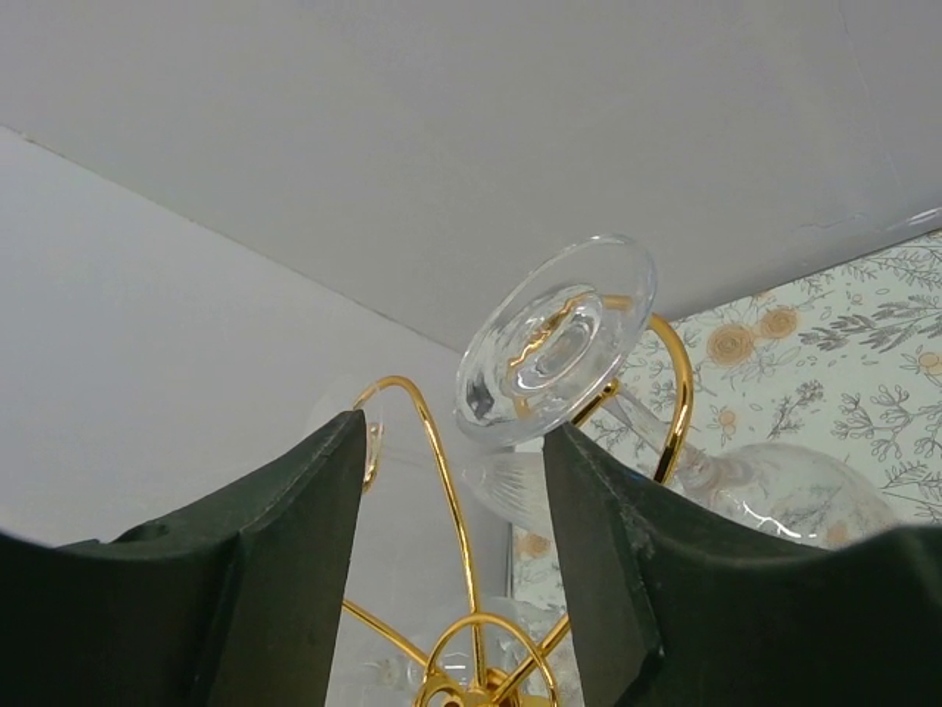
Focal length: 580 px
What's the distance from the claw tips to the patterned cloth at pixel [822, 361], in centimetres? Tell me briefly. 40.0 cm away.
